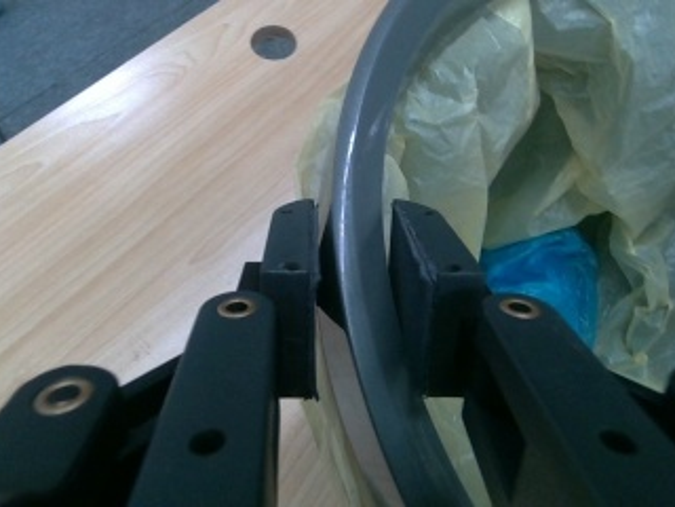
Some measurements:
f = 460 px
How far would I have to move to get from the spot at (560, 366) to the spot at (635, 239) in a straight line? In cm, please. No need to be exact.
21cm
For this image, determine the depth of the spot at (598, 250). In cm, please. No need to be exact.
25cm
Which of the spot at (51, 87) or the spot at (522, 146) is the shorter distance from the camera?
the spot at (522, 146)
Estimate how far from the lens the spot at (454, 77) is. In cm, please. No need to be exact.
14cm
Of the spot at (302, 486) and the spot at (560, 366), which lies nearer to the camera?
the spot at (560, 366)
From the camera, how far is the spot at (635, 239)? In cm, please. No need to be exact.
23cm
